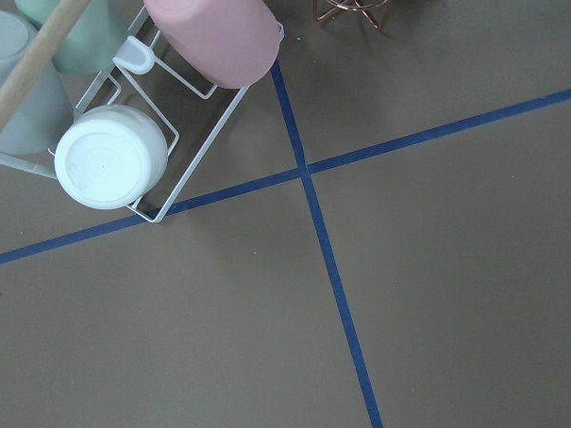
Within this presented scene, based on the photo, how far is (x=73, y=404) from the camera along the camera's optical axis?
427 millimetres

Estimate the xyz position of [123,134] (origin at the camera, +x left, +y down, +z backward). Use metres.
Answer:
(0.101, -0.049, -0.272)

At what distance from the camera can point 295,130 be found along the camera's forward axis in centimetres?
42.6

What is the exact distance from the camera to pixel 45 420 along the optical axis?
0.43m

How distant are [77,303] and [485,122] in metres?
0.43

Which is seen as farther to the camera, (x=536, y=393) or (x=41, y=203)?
(x=41, y=203)

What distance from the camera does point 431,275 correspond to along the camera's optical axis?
0.41 m

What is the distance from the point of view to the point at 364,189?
0.42 m

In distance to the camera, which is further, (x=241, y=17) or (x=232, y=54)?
(x=232, y=54)

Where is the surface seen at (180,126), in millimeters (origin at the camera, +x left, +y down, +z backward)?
(103, -86, -432)

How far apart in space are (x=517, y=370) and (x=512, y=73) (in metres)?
0.28

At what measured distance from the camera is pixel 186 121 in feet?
1.42

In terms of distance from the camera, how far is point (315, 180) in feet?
1.39

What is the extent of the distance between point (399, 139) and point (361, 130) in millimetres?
37

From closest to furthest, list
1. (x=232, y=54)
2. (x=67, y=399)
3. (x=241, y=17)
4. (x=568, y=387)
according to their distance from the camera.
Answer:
(x=241, y=17)
(x=232, y=54)
(x=568, y=387)
(x=67, y=399)

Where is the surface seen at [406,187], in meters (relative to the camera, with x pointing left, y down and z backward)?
(-0.114, -0.025, -0.417)

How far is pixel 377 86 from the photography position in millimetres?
423

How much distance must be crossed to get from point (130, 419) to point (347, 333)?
0.23m

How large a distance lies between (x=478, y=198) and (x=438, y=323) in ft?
0.40

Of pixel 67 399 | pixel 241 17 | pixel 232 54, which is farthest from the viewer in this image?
pixel 67 399

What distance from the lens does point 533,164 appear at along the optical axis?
41.1 centimetres

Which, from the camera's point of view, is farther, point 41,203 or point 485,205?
point 41,203

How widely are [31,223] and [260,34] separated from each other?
0.30 m
